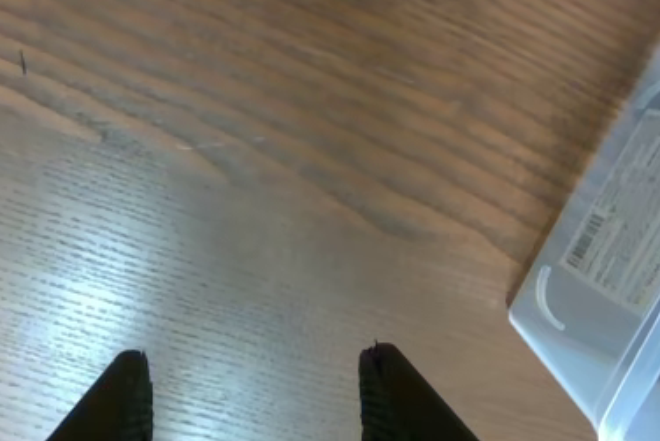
[request] From the wrist camera view, how far is the container seen at (629, 339) from the fingertips?
1: 35 centimeters
2: 17 centimeters
3: 25 centimeters
4: 50 centimeters
[reply] 2
